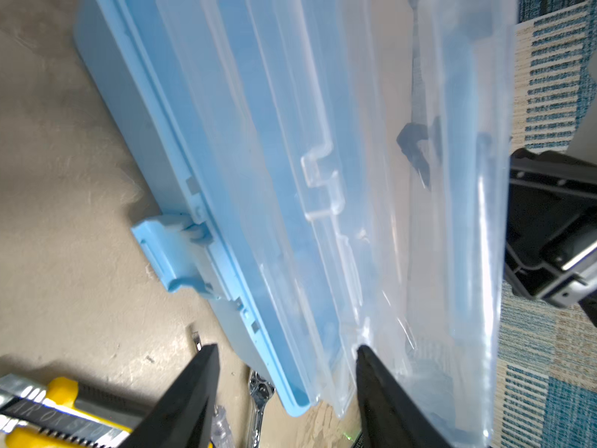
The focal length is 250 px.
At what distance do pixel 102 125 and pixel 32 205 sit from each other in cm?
5.1

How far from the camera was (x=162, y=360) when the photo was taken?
0.17m

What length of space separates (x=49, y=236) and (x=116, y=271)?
3.6cm

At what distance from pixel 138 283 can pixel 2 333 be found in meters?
0.06

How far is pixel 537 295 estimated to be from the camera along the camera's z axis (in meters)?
0.13

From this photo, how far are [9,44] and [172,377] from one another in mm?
198

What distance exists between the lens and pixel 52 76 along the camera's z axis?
11.5cm

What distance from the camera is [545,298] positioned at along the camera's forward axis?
5.48 inches

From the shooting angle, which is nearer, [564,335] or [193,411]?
[193,411]

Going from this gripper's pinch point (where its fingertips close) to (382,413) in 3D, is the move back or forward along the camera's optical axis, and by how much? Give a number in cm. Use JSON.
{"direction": "back", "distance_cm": 2.2}

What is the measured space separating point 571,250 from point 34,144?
262 mm

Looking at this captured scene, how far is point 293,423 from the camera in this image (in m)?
0.30

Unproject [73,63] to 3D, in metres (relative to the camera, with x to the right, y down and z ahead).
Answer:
(-0.116, -0.078, 0.120)

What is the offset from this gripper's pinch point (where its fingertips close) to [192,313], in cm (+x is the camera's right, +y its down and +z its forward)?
(-7.4, 1.4, 8.9)

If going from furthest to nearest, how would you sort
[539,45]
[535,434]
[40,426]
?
[535,434] → [539,45] → [40,426]

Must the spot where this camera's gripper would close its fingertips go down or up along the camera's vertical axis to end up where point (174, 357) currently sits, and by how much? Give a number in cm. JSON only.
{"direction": "down", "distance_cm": 4.1}

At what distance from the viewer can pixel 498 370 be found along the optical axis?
0.57 meters

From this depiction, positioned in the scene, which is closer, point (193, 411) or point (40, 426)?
point (193, 411)

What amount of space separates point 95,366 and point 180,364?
0.06m

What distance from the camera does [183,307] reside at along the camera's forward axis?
0.587 ft

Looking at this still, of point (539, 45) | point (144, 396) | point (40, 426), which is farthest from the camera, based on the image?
point (539, 45)

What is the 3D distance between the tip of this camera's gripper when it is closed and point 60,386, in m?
0.12

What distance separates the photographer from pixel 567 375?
19.88 inches

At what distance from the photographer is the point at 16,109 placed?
4.22 inches

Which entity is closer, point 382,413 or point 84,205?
point 382,413

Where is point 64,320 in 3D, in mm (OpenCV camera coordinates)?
(-125, 48, 128)

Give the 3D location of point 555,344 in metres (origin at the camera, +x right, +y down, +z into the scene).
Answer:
(0.483, 0.211, 0.507)
